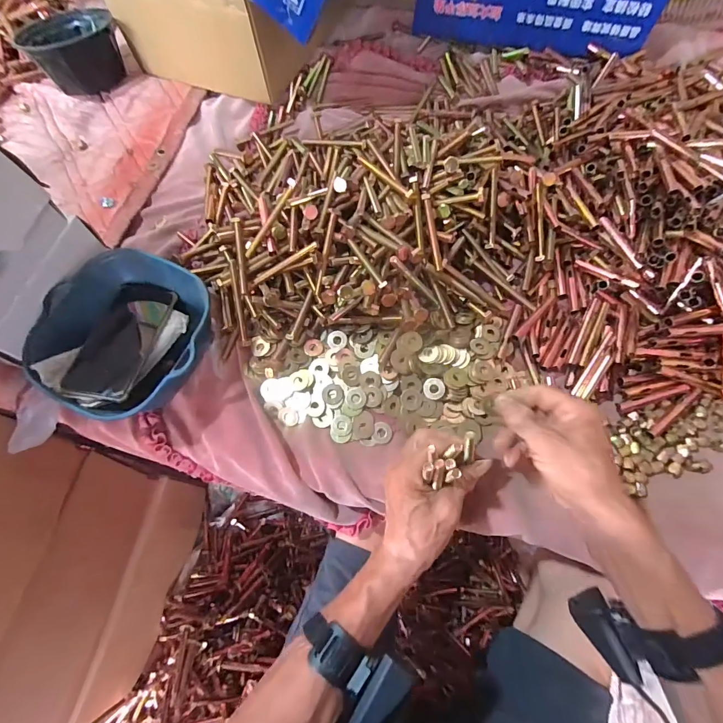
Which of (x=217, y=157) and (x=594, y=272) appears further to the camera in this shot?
(x=217, y=157)

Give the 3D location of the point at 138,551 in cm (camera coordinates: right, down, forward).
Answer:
(-38.8, 33.0, 67.9)

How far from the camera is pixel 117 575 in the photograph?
2.056 feet

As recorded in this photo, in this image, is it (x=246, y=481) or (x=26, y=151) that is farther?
(x=26, y=151)

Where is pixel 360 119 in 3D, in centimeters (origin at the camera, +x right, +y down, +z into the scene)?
(-0.3, -40.1, 65.6)

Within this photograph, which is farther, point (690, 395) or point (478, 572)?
point (478, 572)

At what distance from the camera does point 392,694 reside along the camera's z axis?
32.9cm

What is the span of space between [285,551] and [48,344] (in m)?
0.558

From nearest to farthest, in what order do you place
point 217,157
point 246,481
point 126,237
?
point 246,481
point 126,237
point 217,157

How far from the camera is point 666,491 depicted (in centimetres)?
43.1

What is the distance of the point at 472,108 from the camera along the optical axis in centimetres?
65.9

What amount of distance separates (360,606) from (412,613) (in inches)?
16.22

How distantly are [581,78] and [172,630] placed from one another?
1199mm

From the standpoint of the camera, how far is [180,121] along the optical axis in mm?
668

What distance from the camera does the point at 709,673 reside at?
283mm

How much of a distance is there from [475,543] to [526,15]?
930 millimetres

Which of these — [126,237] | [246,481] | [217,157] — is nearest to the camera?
[246,481]

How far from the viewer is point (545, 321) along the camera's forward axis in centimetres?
49.4

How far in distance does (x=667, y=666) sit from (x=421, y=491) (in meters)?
0.217

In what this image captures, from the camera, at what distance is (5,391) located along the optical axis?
47.1 centimetres

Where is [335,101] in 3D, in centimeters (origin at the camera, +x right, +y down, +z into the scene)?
(-4.6, -44.7, 68.0)

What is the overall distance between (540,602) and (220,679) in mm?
511

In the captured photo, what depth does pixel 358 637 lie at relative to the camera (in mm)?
343
